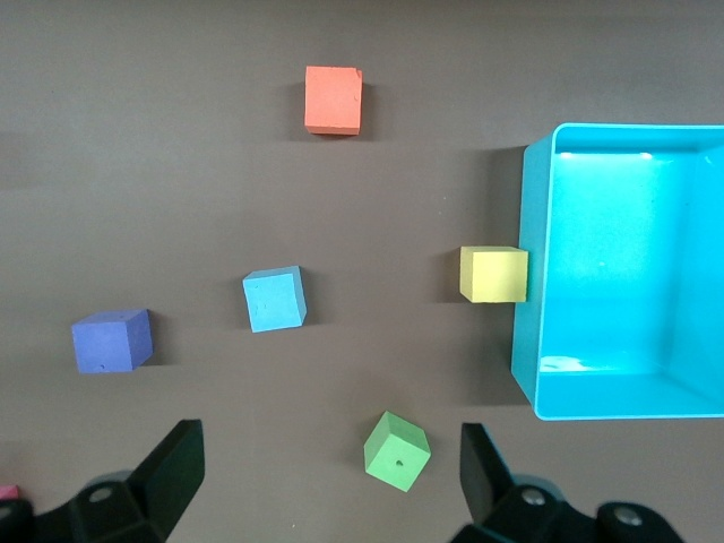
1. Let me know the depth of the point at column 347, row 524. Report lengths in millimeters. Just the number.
613
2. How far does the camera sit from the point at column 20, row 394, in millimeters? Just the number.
566
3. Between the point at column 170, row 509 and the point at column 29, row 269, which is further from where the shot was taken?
point at column 29, row 269
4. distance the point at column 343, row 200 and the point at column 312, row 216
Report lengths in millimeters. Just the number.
42
